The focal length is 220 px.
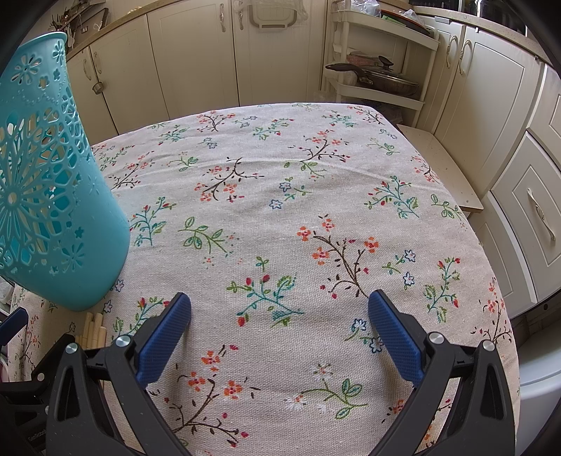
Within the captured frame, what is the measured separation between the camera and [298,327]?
106 millimetres

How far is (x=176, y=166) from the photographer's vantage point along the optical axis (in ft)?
0.60

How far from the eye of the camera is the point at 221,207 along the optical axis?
0.15 meters

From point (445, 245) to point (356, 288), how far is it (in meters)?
0.09

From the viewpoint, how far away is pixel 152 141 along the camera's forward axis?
0.21 m

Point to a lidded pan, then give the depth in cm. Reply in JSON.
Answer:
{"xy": [389, 82], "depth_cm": 51.8}

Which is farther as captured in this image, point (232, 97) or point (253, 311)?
point (232, 97)

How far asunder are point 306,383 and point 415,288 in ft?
0.28

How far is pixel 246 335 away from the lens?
0.10 m

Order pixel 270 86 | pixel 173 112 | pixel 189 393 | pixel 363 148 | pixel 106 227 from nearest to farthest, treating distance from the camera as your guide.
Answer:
1. pixel 189 393
2. pixel 106 227
3. pixel 363 148
4. pixel 270 86
5. pixel 173 112

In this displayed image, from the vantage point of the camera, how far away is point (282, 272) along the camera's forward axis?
124 mm

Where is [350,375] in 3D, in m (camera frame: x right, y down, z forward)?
(0.036, 0.071, 0.090)

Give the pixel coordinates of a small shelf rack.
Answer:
(382, 35)

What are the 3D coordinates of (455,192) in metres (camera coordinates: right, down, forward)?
(0.451, -0.115, 0.411)

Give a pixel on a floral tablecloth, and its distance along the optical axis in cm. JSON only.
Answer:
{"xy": [281, 218], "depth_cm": 14.7}

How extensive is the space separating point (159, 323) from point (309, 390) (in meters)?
0.08

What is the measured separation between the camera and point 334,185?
164 millimetres

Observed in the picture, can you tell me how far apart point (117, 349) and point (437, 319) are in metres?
0.17

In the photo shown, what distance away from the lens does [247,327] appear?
10.7 centimetres

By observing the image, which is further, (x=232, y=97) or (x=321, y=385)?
(x=232, y=97)
